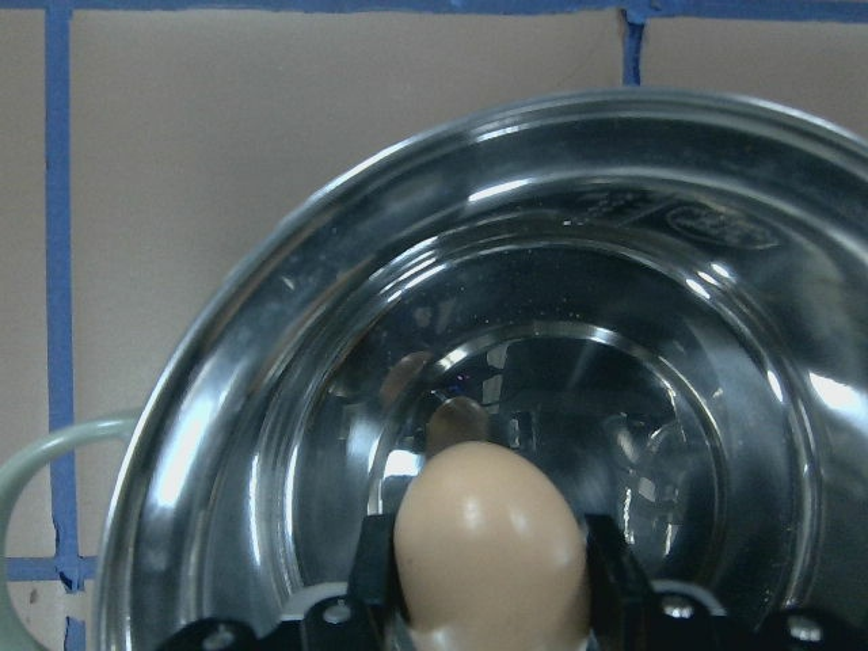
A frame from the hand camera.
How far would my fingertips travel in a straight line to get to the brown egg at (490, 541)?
I estimate 2.7 centimetres.
